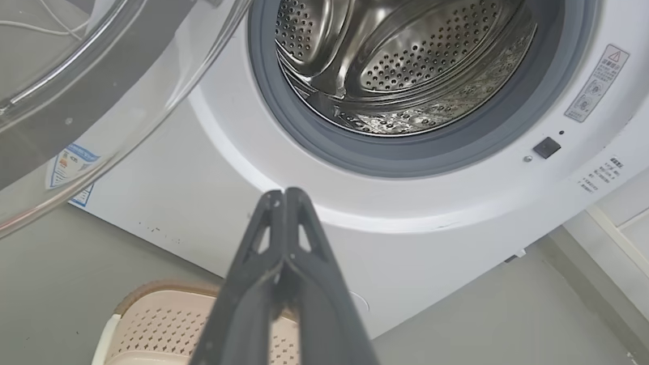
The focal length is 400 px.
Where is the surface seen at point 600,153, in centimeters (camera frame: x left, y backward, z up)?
(-30.6, -45.9, 3.3)

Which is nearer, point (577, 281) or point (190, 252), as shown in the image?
point (190, 252)

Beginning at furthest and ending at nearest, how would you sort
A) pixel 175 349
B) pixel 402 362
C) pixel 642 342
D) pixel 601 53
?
pixel 642 342
pixel 402 362
pixel 175 349
pixel 601 53

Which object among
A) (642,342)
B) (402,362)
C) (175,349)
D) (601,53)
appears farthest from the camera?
(642,342)

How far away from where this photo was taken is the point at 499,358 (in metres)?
1.019

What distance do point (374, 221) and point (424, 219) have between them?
0.067 metres

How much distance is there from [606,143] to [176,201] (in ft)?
1.729

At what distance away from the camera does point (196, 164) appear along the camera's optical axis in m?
0.501

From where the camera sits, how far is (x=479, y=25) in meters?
0.770

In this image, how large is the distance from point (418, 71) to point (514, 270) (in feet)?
2.973

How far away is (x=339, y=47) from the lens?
0.802 meters

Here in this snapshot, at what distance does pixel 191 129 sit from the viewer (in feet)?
1.536

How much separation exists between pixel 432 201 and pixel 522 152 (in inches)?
4.77

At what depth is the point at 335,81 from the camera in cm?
85.4

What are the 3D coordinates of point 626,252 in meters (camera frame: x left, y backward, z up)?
(-1.231, -1.691, -0.285)

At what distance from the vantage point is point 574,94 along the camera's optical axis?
439 mm

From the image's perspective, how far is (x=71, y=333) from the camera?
18.86 inches

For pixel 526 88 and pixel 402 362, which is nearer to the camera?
pixel 526 88

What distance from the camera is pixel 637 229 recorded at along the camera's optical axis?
1697mm

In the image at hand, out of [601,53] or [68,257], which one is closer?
[601,53]

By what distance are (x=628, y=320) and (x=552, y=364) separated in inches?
27.04

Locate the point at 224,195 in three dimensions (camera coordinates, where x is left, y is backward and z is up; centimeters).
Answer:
(13.6, -53.0, -1.7)

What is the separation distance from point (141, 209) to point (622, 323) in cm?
180.0
